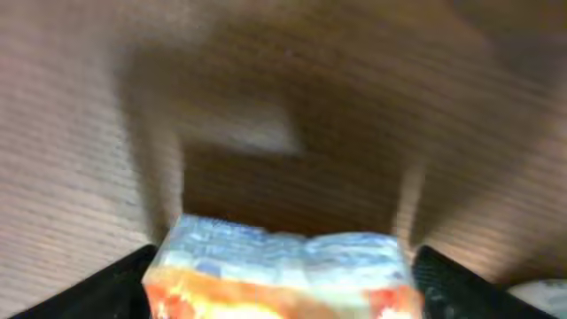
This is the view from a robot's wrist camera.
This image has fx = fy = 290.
Query: Guess how far the packet is from the lens. Answer in meters. A rough figure will do.
Result: That's 0.08m.
